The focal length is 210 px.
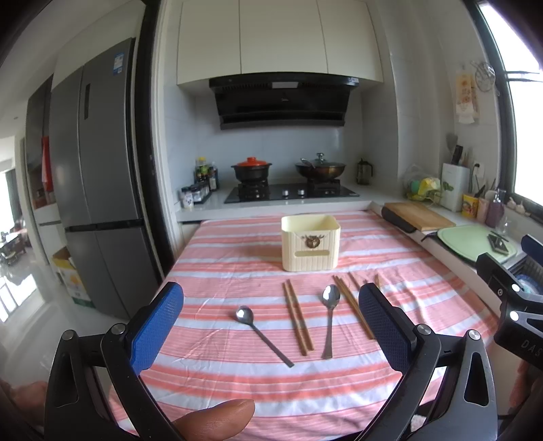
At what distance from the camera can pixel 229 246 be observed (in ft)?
2.405

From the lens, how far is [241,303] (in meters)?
0.460

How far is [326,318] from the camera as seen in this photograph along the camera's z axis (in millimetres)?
396

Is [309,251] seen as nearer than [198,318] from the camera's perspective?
No

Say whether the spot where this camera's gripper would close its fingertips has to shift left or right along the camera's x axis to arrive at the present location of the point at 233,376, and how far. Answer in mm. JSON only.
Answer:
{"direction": "left", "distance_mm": 59}

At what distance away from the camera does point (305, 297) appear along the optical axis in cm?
46.8

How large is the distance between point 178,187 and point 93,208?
0.558 metres

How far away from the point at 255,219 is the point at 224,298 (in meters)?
0.527

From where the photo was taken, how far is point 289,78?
0.949 meters

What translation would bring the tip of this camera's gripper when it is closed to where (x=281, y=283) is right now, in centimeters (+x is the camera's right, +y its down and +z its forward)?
(3.1, 11.7, 39.1)

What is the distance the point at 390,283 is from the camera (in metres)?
0.471

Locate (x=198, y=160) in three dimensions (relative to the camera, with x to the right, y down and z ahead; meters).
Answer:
(-0.486, -0.439, 1.331)

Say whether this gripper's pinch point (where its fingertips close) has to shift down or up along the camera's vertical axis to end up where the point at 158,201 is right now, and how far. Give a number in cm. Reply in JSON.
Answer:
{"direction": "up", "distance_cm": 14.4}

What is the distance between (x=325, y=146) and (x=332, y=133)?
0.115m

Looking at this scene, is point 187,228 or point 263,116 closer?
point 187,228

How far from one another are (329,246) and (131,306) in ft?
4.504

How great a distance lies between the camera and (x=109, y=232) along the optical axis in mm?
946

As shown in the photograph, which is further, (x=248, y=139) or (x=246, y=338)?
(x=248, y=139)

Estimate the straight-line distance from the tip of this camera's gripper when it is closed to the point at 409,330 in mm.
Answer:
88

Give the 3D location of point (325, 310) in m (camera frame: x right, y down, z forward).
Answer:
(0.122, 0.188, 0.418)

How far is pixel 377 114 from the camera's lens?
1113mm

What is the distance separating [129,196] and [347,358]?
1094mm

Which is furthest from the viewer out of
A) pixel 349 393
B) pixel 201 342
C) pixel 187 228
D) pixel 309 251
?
pixel 187 228

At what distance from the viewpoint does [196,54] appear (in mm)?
847

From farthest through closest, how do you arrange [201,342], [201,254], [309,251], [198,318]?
[201,254]
[309,251]
[198,318]
[201,342]

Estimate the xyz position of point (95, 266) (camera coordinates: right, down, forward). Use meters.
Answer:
(-1.174, 0.285, 1.029)

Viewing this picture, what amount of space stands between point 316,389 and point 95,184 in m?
1.293
